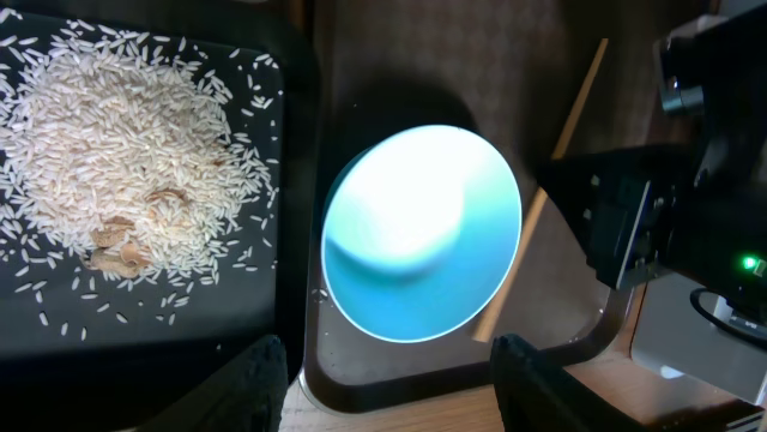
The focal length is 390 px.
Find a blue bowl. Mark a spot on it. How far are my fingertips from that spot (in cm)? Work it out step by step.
Where the fingertips would meet: at (382, 355), depth: about 9.5 cm
Blue bowl: at (422, 227), depth: about 25.3 cm
Ahead = object depth - fingertip depth = 25.3 - 9.5 = 15.8 cm
Right of the fingertips: about 2.4 cm
Down from the fingertips: about -2.7 cm
Distance = sqrt(ahead^2 + right^2 + down^2) = sqrt(15.8^2 + 2.4^2 + (-2.7)^2) = 16.2 cm
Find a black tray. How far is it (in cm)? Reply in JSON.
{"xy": [86, 385], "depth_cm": 19.5}
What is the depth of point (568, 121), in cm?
28.5
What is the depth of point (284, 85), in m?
0.203
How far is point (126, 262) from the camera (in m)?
0.192
